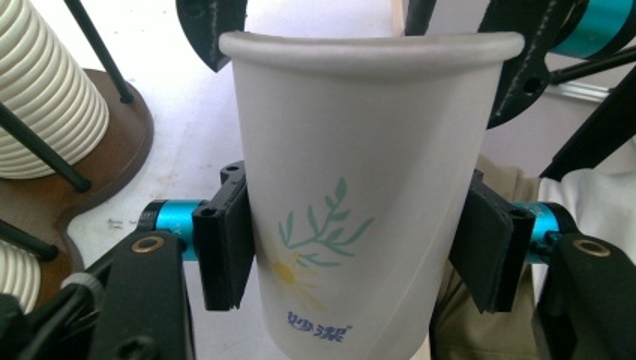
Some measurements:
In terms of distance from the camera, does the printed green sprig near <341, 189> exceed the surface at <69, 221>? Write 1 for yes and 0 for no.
0
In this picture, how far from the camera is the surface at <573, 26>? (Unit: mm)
It's about 66 millimetres away.
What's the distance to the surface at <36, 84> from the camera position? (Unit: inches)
Roughly 5.8 inches.
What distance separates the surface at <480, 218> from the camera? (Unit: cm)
It's 7.7 centimetres away.
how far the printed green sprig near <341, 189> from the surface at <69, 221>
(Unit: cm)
Estimated: 18.2 centimetres.
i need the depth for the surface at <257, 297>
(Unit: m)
Around 0.168 metres.
